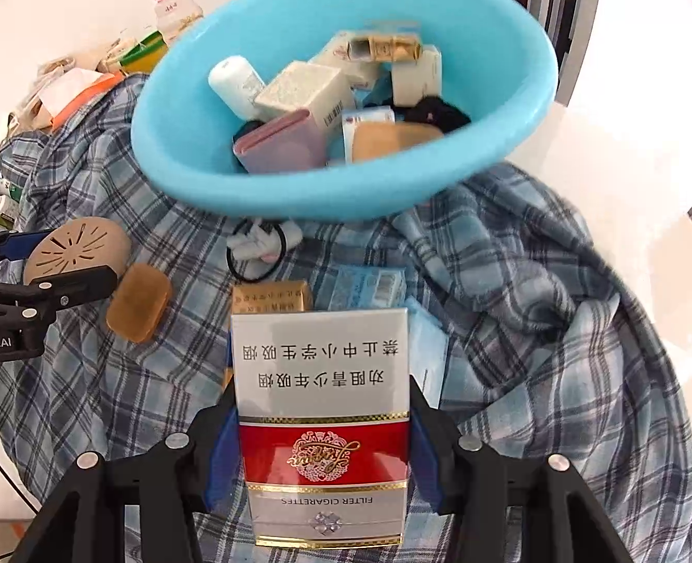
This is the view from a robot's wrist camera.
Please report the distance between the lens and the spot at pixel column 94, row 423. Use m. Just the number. 0.172
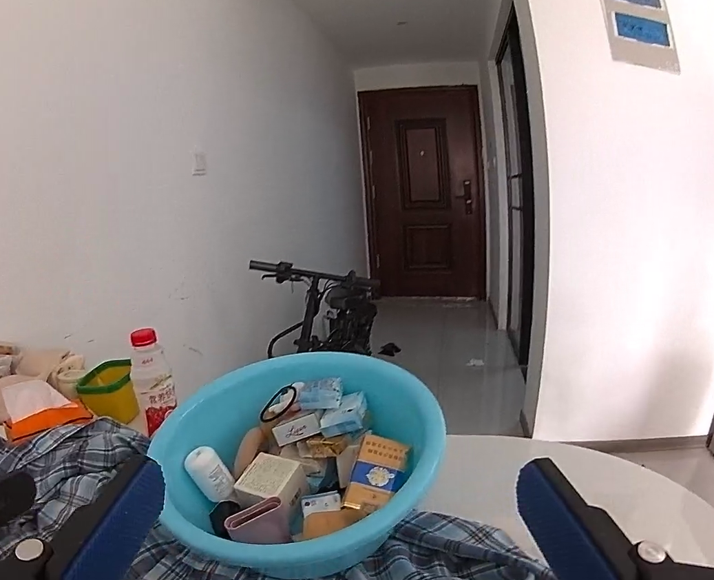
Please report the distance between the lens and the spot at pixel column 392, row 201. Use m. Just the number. 4.237
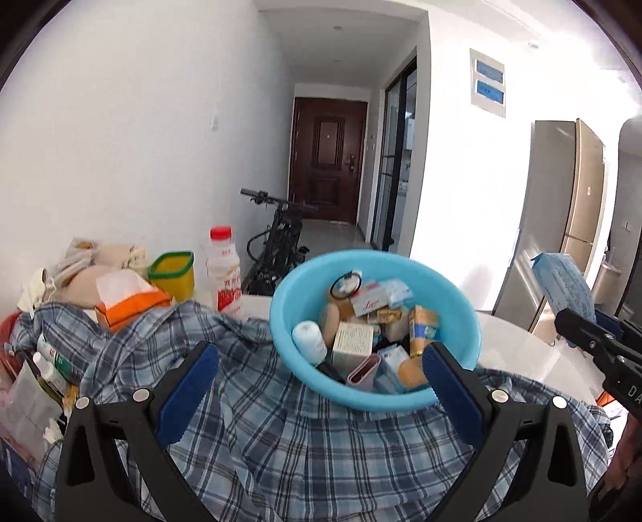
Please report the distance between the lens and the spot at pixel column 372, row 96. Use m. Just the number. 3.105
